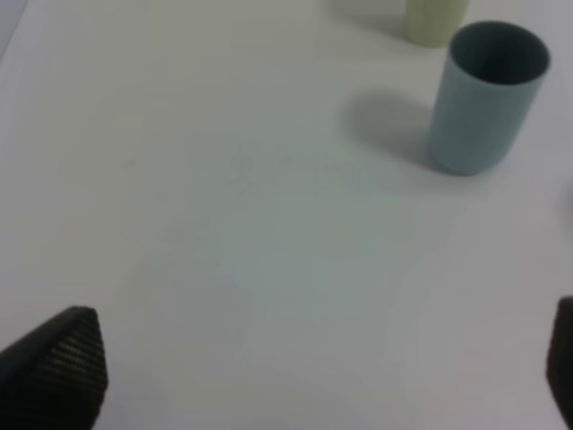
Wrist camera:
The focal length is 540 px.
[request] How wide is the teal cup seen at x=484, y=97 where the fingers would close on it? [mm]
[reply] 67 mm
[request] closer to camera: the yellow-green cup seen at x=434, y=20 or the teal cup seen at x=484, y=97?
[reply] The teal cup
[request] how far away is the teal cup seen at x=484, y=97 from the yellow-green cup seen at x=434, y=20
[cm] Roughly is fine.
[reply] 17 cm
